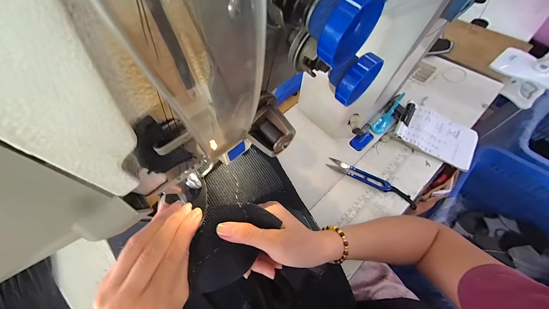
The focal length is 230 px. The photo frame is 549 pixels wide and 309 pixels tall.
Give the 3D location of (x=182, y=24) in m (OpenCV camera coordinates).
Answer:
(-0.029, -0.040, 0.072)

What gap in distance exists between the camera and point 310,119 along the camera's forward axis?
0.49 metres

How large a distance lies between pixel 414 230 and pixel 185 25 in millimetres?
371

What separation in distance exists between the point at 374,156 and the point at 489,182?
59.7 cm

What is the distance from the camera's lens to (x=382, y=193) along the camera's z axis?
422 millimetres

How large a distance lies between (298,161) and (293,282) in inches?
8.11

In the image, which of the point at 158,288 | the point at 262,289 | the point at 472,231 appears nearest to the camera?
the point at 158,288

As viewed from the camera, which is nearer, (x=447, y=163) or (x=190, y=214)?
(x=190, y=214)

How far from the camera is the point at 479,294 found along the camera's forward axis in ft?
0.80

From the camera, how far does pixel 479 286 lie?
247 mm

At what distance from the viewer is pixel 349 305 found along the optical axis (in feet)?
1.11

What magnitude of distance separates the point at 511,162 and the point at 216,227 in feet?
2.99

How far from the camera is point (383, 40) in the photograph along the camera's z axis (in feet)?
0.88

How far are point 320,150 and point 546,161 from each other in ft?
2.46

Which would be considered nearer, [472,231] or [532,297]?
[532,297]

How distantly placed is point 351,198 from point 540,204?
720 mm

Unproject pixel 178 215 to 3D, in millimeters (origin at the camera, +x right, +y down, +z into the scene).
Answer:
(-87, 55, 210)

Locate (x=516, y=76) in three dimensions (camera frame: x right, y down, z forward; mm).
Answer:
(627, -202, 602)

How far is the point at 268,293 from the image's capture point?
1.021 ft

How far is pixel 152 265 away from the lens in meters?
0.17

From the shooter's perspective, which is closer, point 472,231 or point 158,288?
point 158,288

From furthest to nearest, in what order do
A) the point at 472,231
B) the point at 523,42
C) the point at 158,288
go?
the point at 472,231 → the point at 523,42 → the point at 158,288

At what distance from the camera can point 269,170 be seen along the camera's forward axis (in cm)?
24.2
